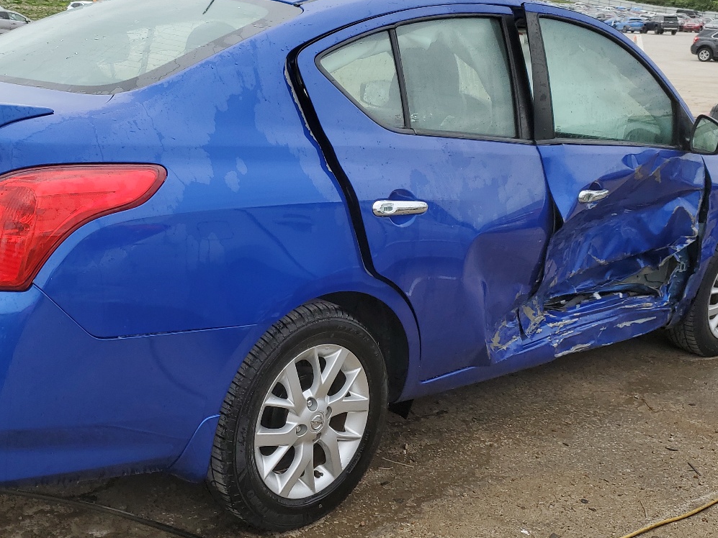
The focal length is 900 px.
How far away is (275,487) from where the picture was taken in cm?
267

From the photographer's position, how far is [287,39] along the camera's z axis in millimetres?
2640

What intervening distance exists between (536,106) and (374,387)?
1.27 m

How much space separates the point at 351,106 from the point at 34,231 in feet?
3.57

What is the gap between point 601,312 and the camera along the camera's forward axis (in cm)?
390

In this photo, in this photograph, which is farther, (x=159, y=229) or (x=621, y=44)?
(x=621, y=44)

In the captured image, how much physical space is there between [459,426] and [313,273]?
143 cm

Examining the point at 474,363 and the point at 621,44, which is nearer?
the point at 474,363

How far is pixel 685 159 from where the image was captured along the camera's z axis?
4.16m

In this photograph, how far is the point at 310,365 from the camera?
2.69 m

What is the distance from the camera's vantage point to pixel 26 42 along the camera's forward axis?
10.0 feet

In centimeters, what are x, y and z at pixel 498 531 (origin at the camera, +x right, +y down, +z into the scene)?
(44, 84, 294)

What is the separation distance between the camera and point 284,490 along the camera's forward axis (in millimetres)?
2700

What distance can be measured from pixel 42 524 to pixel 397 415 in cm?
152

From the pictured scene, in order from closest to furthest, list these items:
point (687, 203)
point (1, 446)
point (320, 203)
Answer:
point (1, 446) → point (320, 203) → point (687, 203)

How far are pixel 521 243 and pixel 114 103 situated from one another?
5.25 ft

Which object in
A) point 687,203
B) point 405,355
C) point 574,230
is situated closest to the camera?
point 405,355

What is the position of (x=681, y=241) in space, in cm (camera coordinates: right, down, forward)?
(148, -13, 427)

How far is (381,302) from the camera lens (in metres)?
2.81

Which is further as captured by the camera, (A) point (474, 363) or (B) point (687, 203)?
(B) point (687, 203)

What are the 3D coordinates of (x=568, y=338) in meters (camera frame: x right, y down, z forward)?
(0.83, 0.28, 3.68)

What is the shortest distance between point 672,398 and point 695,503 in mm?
1021

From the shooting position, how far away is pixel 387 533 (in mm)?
2859
